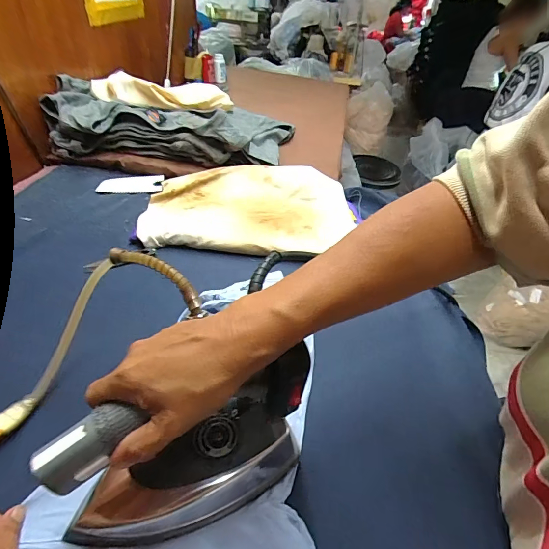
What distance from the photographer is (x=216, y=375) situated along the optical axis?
22.0 cm

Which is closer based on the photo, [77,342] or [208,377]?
[208,377]

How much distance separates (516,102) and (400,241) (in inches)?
89.73

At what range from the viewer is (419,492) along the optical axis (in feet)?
1.090

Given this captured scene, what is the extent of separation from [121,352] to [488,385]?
0.430 metres

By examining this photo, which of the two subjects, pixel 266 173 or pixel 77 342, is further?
pixel 266 173

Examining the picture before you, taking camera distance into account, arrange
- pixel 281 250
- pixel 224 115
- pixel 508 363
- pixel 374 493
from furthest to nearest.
pixel 508 363 → pixel 224 115 → pixel 281 250 → pixel 374 493

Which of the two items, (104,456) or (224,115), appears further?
(224,115)

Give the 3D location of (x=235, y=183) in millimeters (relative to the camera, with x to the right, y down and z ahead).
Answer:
(-78, -182, 705)

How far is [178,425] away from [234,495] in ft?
0.411

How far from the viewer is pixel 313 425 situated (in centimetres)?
36.9

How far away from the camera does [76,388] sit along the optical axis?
1.259 feet

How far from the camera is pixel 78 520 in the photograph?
10.90 inches

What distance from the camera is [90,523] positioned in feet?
0.906

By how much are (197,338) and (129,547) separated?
18.5 centimetres

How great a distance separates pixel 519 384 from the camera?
25.0 cm

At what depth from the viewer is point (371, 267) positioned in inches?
9.17

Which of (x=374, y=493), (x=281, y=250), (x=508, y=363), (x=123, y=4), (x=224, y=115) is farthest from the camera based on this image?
(x=508, y=363)

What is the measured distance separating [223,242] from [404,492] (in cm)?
40.5

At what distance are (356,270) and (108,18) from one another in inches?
45.53

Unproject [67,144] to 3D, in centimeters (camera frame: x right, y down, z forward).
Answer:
(-45.2, -28.3, 77.0)

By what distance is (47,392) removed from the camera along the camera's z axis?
366 mm

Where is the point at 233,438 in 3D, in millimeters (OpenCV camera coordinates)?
(-32, 130, 278)
